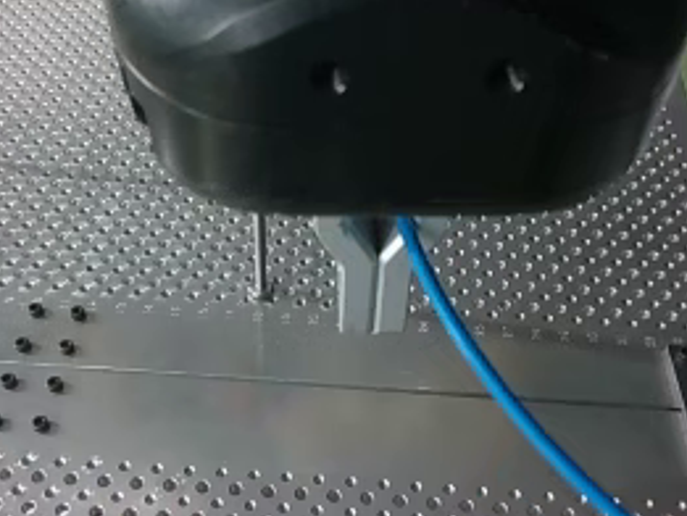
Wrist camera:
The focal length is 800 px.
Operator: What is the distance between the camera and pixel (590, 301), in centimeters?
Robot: 60.7 centimeters.
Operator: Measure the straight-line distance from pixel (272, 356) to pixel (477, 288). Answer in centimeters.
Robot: 16.6 centimeters.
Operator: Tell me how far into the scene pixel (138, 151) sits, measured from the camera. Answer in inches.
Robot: 27.2 inches.
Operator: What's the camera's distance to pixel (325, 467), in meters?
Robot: 0.501 meters.
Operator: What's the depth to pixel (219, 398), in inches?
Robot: 20.8 inches.
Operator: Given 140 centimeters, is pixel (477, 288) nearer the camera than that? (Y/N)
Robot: Y.
